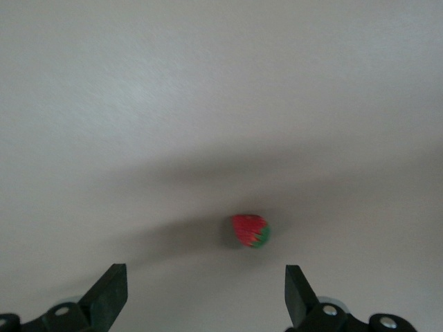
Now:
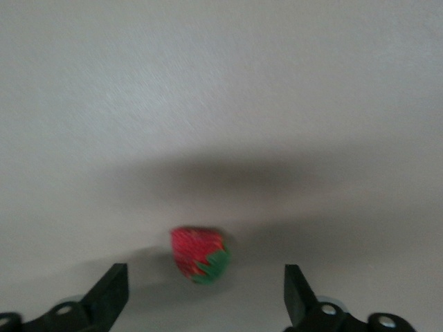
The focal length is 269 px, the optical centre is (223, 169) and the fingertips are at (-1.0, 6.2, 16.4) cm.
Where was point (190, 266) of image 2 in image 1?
[248, 237]
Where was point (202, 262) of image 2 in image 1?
[258, 233]
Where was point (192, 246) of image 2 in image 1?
[249, 224]
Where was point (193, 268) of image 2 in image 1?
[251, 238]
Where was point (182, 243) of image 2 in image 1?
[241, 223]
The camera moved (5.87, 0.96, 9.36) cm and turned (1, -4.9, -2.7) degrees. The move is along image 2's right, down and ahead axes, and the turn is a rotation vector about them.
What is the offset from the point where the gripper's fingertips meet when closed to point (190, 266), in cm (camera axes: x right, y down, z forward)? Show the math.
Match in image 1: (248, 237)
Lens distortion: small
Corrected for the turn = (248, 237) rotated by (-1, 4.9, 2.7) degrees = (268, 244)
Disparity in x = 268 - 190 = 78 px
Pixels from centre = 268 - 223 = 45 px
Depth = (focal length · move right - pixels from centre · move ahead) / disparity = (269 · 5.87 - 45 · 9.36) / 78 = (1579.03 - 421.2) / 78 = 1157.83 / 78 = 14.8 cm
Right of the camera = (x - centre x) · depth / focal length = (190 - 223) · 14.8 / 269 = -1.8 cm
Down from the camera = (y - centre y) · depth / focal length = (266 - 169) · 14.8 / 269 = 5.3 cm
From the fingertips = (right, down, depth) - fingertips = (-1.8, 5.3, 14.8) - (-1.0, 6.2, 16.4) = (-0.8, -0.9, -1.6) cm
Between the fingers? yes
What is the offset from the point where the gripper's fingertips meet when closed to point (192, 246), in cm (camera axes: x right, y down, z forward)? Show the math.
Match in image 1: (249, 224)
Lens distortion: small
Corrected for the turn = (249, 224) rotated by (-1, 4.9, 2.7) degrees = (270, 231)
Disparity in x = 270 - 192 = 78 px
Pixels from centre = 270 - 223 = 47 px
Depth = (focal length · move right - pixels from centre · move ahead) / disparity = (269 · 5.87 - 47 · 9.36) / 78 = (1579.03 - 439.92) / 78 = 1139.11 / 78 = 14.6 cm
Right of the camera = (x - centre x) · depth / focal length = (192 - 223) · 14.6 / 269 = -1.7 cm
Down from the camera = (y - centre y) · depth / focal length = (246 - 169) · 14.6 / 269 = 4.2 cm
From the fingertips = (right, down, depth) - fingertips = (-1.7, 4.2, 14.6) - (-1.0, 6.2, 16.4) = (-0.7, -2.0, -1.8) cm
Between the fingers? no
